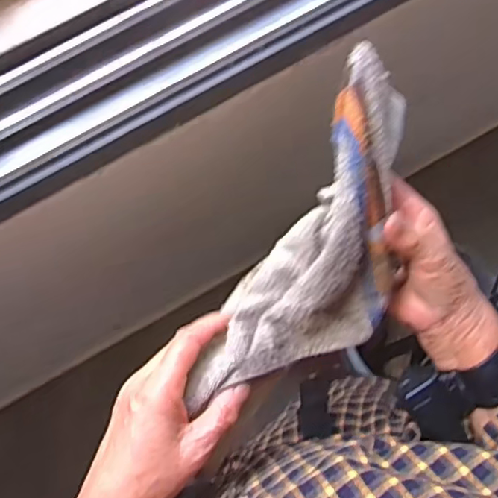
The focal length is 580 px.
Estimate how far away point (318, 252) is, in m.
0.363
